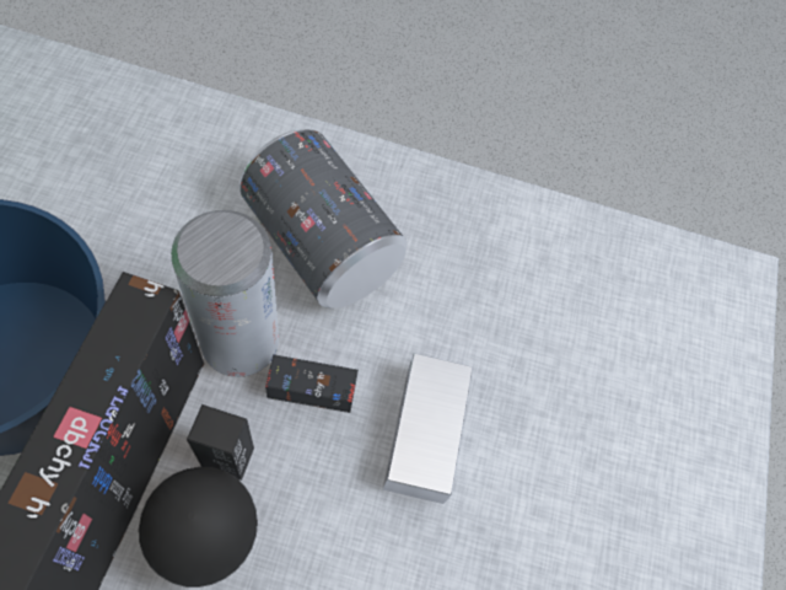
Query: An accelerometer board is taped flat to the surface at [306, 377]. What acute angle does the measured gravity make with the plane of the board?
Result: Around 90 degrees.
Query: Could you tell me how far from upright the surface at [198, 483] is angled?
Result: Around 56 degrees.
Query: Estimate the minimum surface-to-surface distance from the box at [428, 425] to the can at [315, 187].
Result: Around 6.1 cm.
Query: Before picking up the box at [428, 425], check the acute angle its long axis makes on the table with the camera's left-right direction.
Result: Around 78 degrees.
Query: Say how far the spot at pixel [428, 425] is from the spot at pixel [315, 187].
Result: Around 17.2 cm.
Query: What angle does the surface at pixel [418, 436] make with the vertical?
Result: Around 90 degrees.
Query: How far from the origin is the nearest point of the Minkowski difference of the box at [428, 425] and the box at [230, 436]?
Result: Around 8.7 cm.
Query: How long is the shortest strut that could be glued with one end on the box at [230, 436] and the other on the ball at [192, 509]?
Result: Around 0.4 cm.
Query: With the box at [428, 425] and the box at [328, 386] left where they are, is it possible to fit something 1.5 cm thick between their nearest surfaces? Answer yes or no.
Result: Yes.
